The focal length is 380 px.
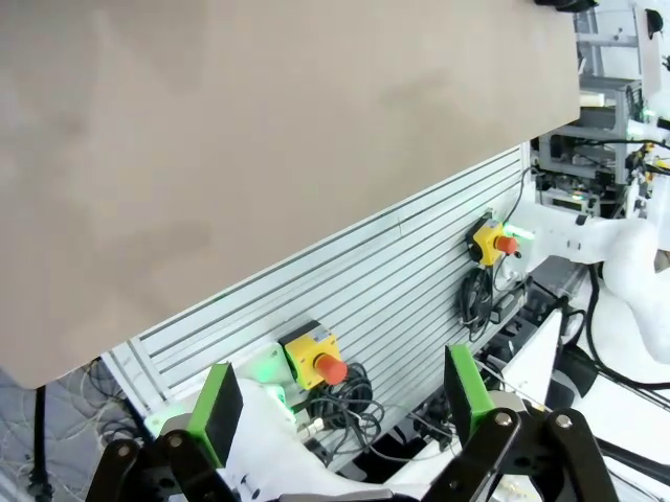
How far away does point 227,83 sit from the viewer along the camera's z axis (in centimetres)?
29.9

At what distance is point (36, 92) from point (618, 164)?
2686 mm

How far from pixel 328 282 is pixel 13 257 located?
1.534 ft

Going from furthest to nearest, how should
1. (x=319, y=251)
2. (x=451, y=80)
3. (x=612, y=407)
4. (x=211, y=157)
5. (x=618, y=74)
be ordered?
(x=618, y=74), (x=612, y=407), (x=319, y=251), (x=451, y=80), (x=211, y=157)

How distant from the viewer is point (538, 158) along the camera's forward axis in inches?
96.19

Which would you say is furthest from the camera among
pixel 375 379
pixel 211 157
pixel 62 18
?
pixel 375 379

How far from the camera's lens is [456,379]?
11.6 centimetres

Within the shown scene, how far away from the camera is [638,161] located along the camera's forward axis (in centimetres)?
186.9

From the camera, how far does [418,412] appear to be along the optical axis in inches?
37.49

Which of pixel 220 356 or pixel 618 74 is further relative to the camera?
pixel 618 74

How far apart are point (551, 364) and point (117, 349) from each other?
1.418 metres

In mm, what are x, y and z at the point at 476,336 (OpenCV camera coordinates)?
(374, 212, 960)

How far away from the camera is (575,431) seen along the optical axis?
0.264ft

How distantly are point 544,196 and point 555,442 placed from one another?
2910 millimetres

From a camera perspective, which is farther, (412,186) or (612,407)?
(612,407)

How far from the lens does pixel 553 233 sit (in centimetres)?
80.7

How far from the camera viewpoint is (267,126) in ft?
1.100

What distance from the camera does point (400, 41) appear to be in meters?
0.400

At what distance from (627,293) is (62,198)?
924 millimetres

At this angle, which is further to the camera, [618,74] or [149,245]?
[618,74]

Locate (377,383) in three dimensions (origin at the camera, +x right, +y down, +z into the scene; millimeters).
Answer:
(86, 270, 782)

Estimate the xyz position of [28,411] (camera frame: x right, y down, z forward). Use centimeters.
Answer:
(-107.2, 53.7, 92.4)

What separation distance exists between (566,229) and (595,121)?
2082 mm
